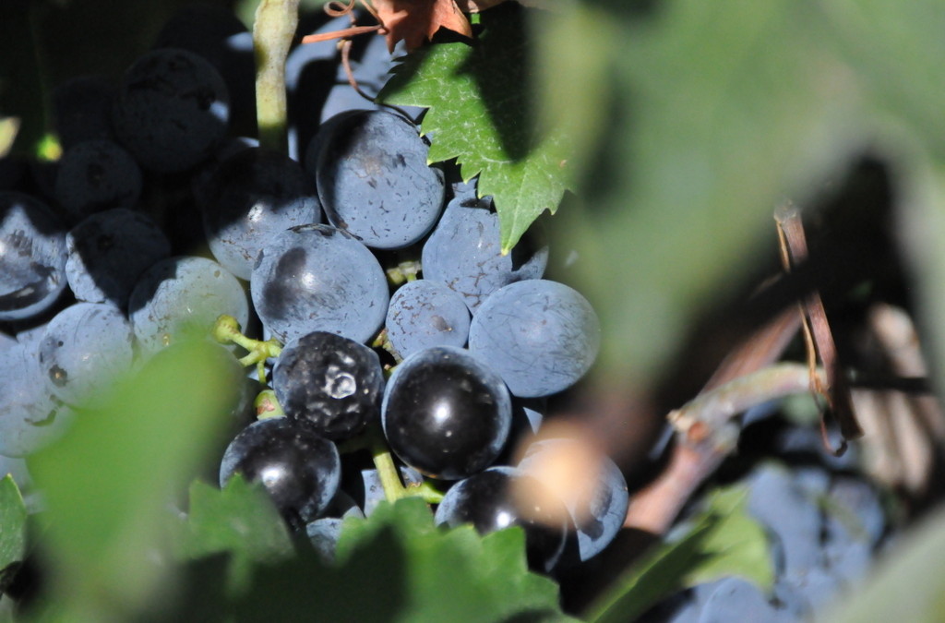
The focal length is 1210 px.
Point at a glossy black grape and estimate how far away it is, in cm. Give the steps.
Location: (446, 413)
Opposite edges: (407, 357), (484, 468)
Size in the image = √((484 - 407)² + (468 - 357)²) = 135 px
True size ≈ 1.4 cm
Distance from the camera = focal length × true size / size in the image = 1210 × 1.4 / 135 = 12.5 cm
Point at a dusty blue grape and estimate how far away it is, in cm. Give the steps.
Location: (318, 284)
Opposite edges: (252, 270), (388, 300)
Size in the image = √((388 - 252)² + (300 - 270)²) = 139 px
True size ≈ 1.5 cm
Distance from the camera = focal length × true size / size in the image = 1210 × 1.5 / 139 = 13.1 cm
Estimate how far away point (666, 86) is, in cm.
6.4
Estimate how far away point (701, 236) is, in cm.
6.3
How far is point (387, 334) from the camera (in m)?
0.138
